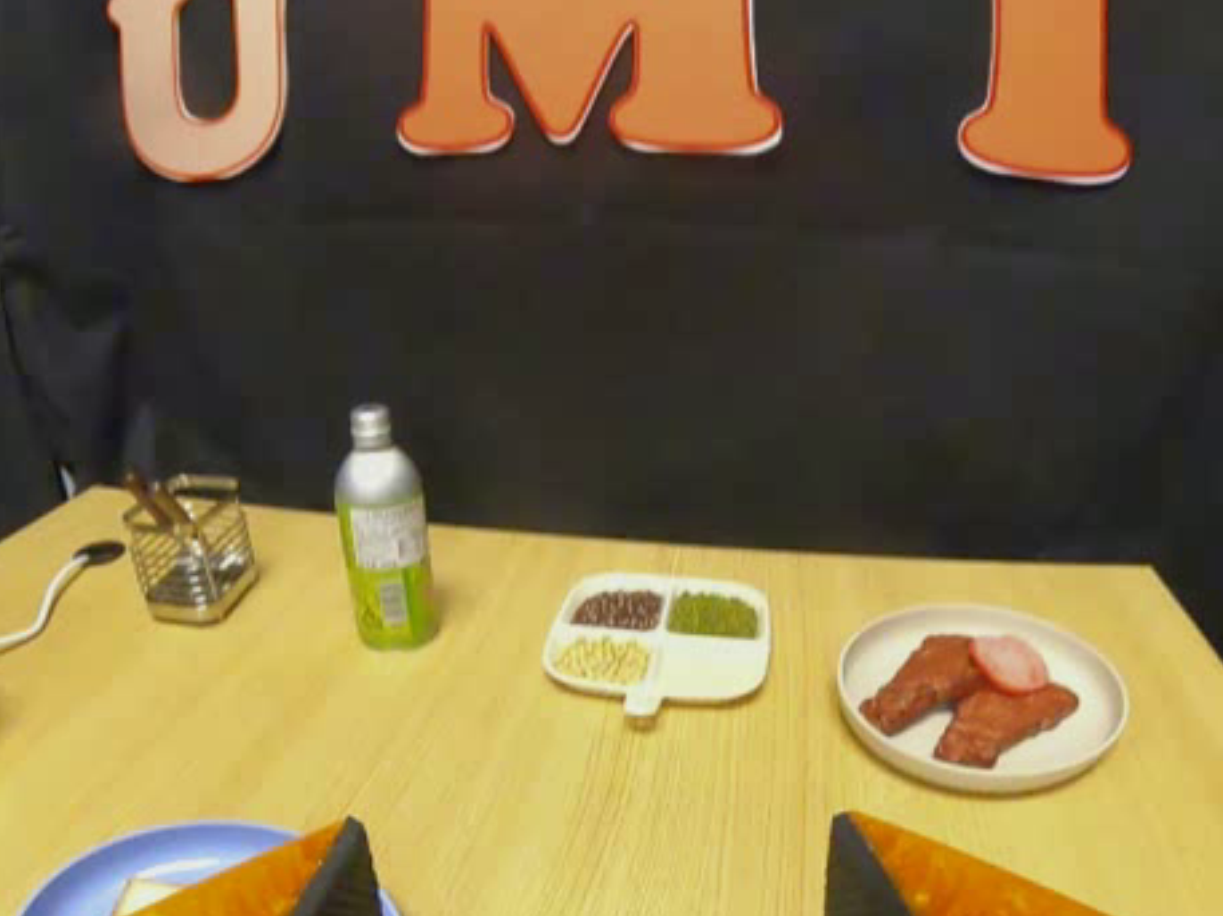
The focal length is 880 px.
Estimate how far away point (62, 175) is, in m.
0.968
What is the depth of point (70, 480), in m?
1.108
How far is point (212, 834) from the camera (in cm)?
39.5
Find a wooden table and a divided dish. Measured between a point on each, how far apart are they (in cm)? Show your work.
Wooden table: at (477, 761), depth ≈ 51.9 cm
Divided dish: at (659, 641), depth ≈ 62.8 cm
Difference across the image ≈ 13.7 cm
Depth difference = 62.8 − 51.9 = 10.9 cm
Straight-line distance = √(difference across the image² + depth difference²) = √(13.7² + 10.9²) = 17.5 cm
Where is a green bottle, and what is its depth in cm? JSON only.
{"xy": [384, 534], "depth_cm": 60.2}
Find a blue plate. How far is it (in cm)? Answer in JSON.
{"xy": [129, 882], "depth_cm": 36.1}
